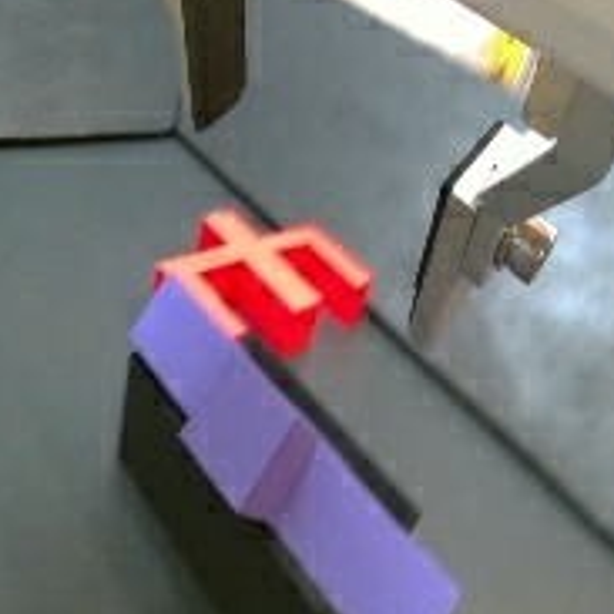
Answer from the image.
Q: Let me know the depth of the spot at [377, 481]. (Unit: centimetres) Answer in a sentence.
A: Measured from the camera, the spot at [377, 481] is 25.6 cm away.
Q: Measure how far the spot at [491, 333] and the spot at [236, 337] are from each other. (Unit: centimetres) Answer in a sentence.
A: The direct distance between the spot at [491, 333] and the spot at [236, 337] works out to 20.1 cm.
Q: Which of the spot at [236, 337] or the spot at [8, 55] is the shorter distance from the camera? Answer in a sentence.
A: Looking at the spot at [236, 337] and the spot at [8, 55], what sits nearer the lens is the spot at [236, 337].
